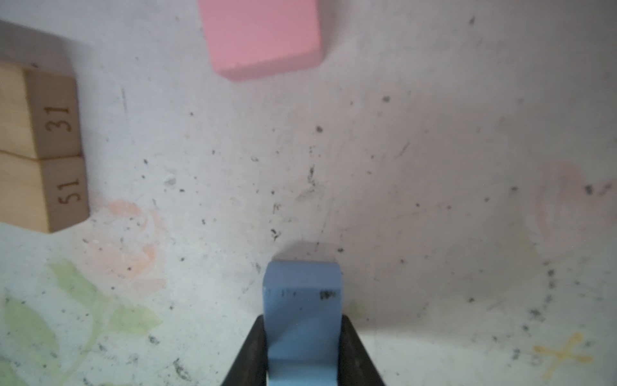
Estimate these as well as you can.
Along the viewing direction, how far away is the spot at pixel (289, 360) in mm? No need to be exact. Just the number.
82
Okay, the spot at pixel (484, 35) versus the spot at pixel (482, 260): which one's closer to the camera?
spot at pixel (484, 35)
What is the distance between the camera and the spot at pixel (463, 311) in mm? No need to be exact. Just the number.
92
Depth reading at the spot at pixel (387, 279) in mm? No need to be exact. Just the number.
89
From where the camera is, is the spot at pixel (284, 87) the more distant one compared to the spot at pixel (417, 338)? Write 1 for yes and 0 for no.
0
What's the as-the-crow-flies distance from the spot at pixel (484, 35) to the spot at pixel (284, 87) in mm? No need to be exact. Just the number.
61
